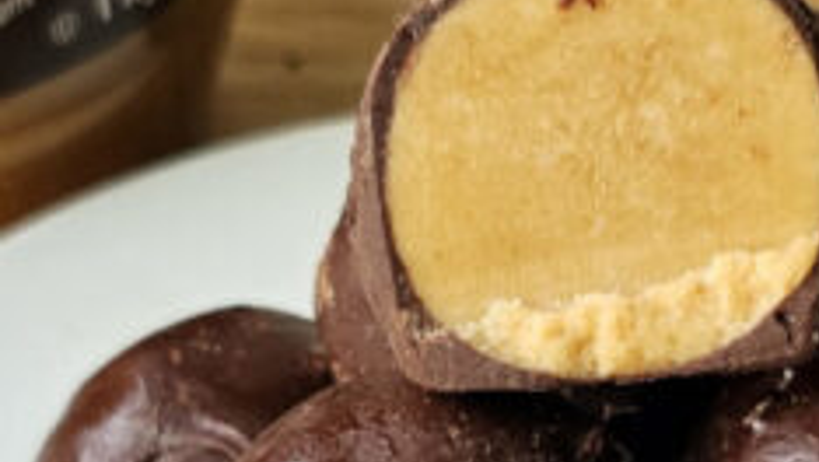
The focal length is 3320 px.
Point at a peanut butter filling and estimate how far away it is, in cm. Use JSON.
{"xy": [610, 162], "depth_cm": 24.4}
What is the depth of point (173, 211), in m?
0.336
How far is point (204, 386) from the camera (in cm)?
28.0
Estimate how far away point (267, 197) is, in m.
0.337
